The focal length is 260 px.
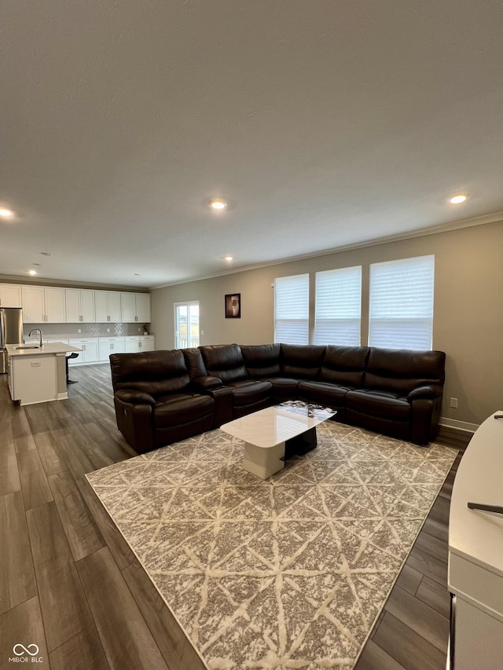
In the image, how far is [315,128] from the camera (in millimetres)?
1650

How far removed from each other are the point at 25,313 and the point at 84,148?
22.9ft

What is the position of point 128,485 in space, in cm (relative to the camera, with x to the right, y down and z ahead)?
(-105, 129, 224)

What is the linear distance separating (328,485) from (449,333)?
8.64 feet

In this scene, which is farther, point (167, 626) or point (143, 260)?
point (143, 260)

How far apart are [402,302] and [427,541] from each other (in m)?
3.05

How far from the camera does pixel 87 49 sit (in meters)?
1.16

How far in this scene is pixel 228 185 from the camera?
236 cm

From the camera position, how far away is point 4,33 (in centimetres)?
108

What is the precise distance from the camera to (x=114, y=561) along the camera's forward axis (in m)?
1.53

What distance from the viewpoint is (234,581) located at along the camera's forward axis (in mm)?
1405

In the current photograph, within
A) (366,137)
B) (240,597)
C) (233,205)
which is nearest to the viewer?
(240,597)

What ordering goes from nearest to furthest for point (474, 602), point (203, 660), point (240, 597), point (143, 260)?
point (474, 602), point (203, 660), point (240, 597), point (143, 260)

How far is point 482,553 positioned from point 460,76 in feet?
6.50

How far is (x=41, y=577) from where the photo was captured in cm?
141

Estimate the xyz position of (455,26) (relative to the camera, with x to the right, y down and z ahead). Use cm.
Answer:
(83, -126, 107)

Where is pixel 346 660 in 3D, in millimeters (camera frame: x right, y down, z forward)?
(385, 1328, 1068)

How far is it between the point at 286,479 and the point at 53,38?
3.03 m

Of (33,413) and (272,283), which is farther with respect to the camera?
(272,283)

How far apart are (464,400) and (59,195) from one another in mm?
5117

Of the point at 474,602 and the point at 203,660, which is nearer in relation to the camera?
the point at 474,602

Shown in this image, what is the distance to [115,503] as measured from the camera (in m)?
2.01

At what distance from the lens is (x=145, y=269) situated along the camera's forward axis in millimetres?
6105
